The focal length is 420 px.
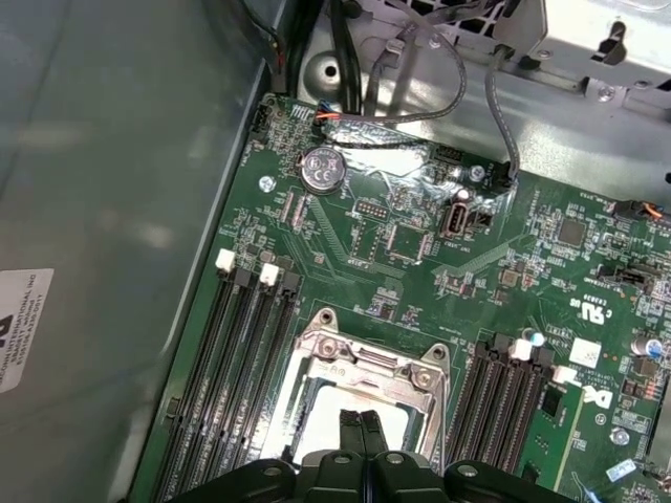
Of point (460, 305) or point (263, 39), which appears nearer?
point (263, 39)

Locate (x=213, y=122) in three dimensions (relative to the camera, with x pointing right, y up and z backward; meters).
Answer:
(-0.049, 0.053, -0.164)

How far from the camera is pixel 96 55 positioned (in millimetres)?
91

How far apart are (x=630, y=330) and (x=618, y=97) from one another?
119mm

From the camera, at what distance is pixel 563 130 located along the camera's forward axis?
0.700 feet

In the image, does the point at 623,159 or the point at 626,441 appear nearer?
the point at 626,441

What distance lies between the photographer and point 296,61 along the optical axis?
215 mm

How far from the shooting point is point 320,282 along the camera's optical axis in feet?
0.647

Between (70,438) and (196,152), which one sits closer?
(70,438)

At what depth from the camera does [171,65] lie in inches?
4.78

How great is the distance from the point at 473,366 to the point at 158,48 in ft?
0.576

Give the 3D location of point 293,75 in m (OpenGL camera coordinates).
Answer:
(-0.022, 0.094, -0.214)

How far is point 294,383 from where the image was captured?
0.192m

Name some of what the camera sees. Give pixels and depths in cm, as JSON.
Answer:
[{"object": "cover", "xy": [362, 362], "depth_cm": 18.9}]

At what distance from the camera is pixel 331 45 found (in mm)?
220

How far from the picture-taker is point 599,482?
19.2 cm

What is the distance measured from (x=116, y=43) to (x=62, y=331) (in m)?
0.074

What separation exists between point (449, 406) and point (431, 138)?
13.2cm
